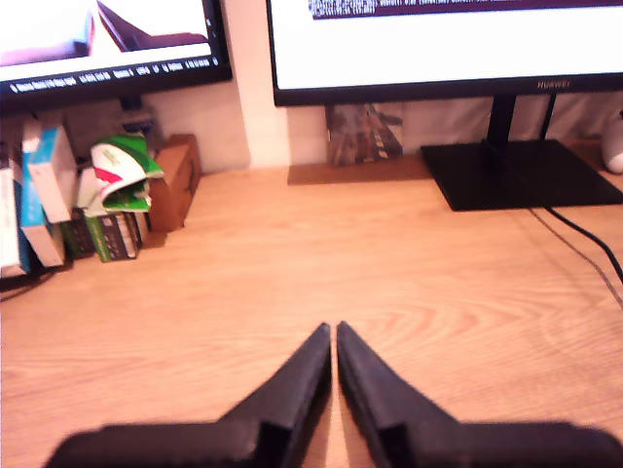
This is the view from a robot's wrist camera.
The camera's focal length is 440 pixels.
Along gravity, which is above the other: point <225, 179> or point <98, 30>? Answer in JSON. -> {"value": "point <98, 30>"}
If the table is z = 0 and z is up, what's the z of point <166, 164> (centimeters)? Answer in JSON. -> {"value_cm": 5.4}
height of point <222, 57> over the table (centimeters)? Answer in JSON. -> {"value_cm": 14.7}
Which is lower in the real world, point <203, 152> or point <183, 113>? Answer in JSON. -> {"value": "point <203, 152>"}
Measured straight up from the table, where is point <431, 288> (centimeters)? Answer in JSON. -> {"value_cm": 0.0}
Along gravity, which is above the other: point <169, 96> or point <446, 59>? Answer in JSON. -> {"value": "point <446, 59>"}
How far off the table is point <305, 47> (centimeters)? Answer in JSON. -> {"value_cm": 16.1}
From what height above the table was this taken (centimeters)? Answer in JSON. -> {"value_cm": 22.4}
